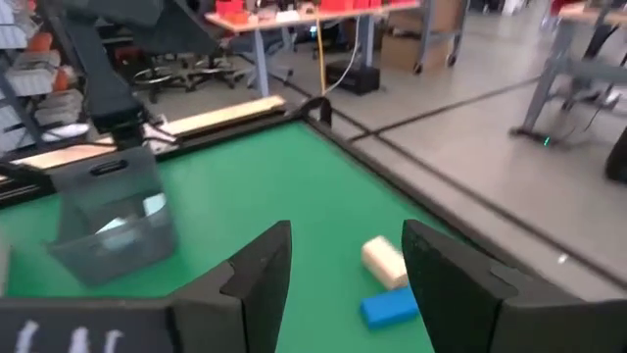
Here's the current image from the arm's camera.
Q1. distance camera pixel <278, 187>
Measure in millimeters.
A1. It's 548 millimeters away.

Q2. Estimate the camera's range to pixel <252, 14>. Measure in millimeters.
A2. Approximately 2401 millimeters.

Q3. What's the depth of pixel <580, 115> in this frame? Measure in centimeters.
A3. About 261.6 centimeters from the camera.

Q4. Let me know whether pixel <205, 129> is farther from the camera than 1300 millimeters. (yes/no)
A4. no

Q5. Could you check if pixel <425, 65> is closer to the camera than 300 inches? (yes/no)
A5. yes

